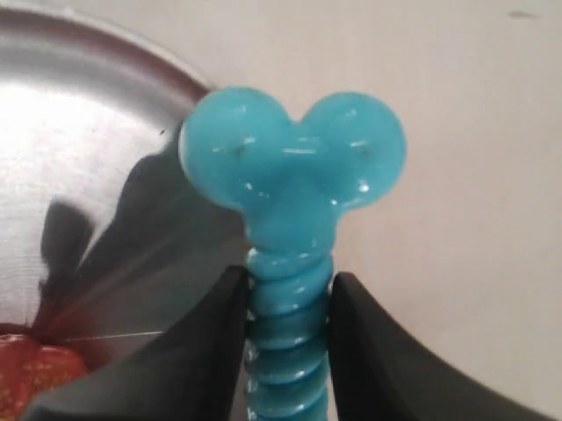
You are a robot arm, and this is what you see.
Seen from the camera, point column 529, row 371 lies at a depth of 12.0 inches.
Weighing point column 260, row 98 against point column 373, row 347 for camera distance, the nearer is point column 373, row 347.
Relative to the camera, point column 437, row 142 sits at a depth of 10.0 inches.
